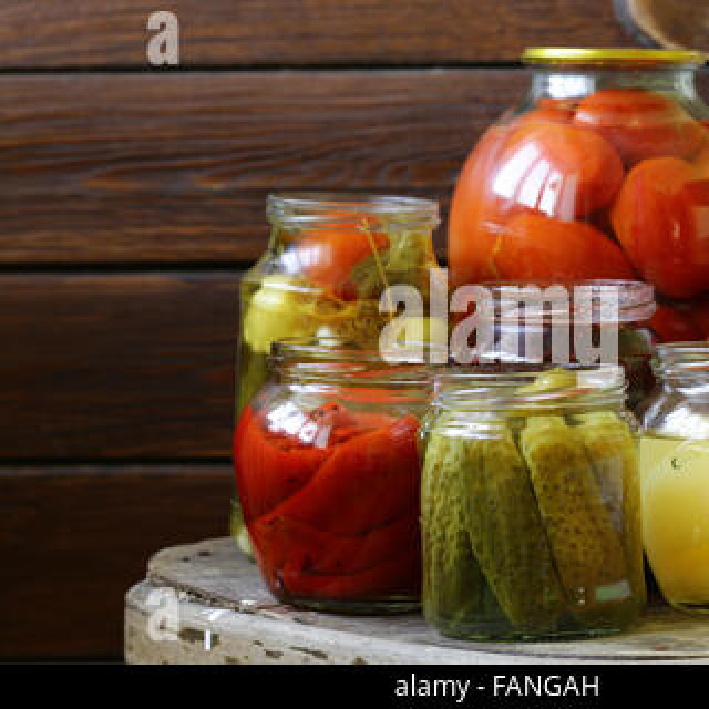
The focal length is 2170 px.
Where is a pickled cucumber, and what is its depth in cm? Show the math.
Position in the image: (510, 532)
Endpoints: (488, 424), (539, 632)
Span in the image = √((539 − 488)² + (632 − 424)²) = 214 px
True span ≈ 8.6 cm
Depth = focal length × true span ÷ span in the image = 2170 × 8.6 ÷ 214 = 87.2 cm
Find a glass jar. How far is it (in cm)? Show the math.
Position in the image: (329, 278)
Endpoints: (231, 530), (391, 198)
Span in the image = √((391 − 231)² + (530 − 198)²) = 369 px
True span ≈ 17.1 cm
Depth = focal length × true span ÷ span in the image = 2170 × 17.1 ÷ 369 = 100.6 cm
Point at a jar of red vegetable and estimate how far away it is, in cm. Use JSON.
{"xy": [610, 182], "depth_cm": 100.5}
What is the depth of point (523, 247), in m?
1.016
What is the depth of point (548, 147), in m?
1.019
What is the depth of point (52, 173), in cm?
131.9
